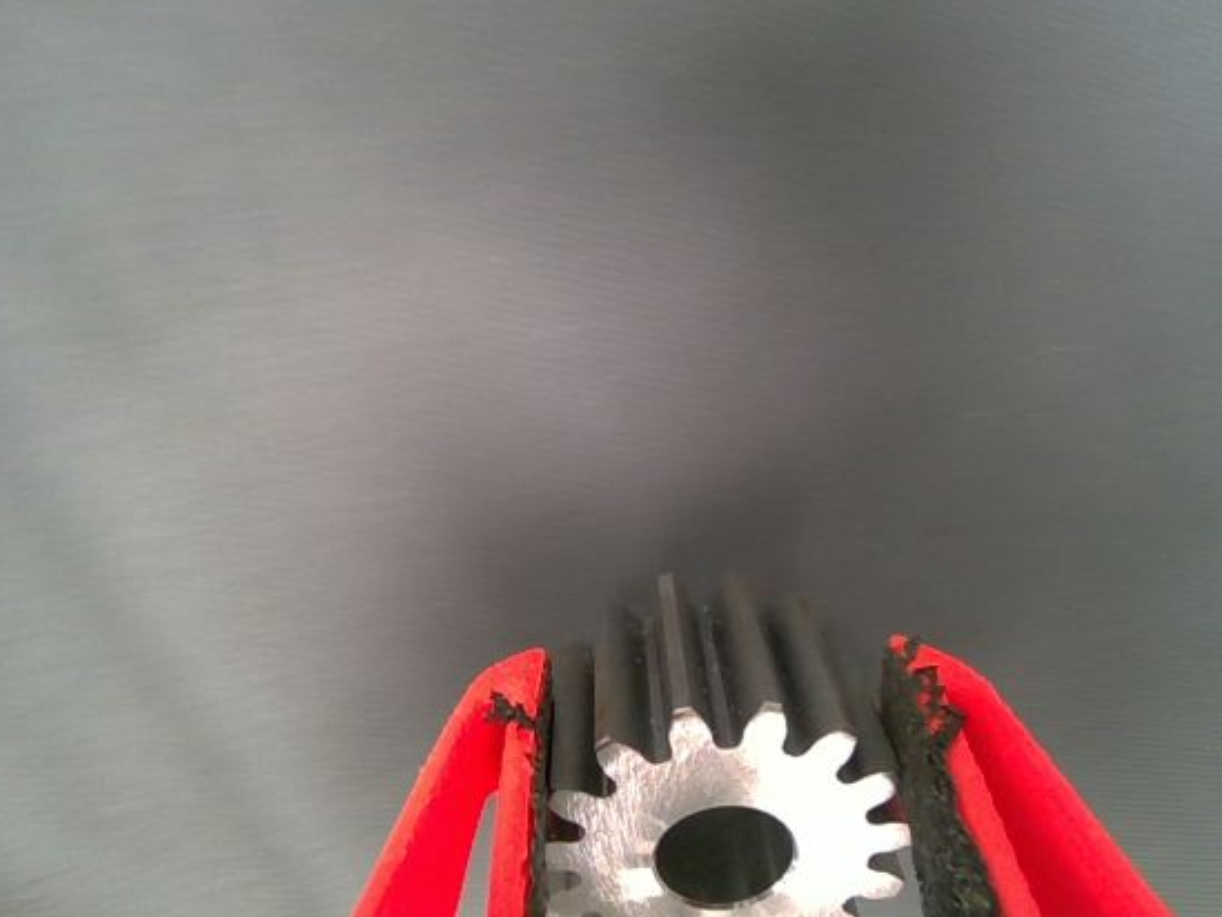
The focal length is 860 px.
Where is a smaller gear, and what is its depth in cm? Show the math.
Pixel: (726, 822)
Edges: (550, 771), (893, 790)
Apparent span = √((893 − 550)² + (790 − 771)²) = 344 px
Physical span ≈ 3.3 cm
Distance from the camera = focal length × physical span ÷ apparent span = 860 × 3.3 ÷ 344 = 8.2 cm
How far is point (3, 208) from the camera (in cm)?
9.7
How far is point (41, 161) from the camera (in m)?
0.096
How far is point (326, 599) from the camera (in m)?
0.112
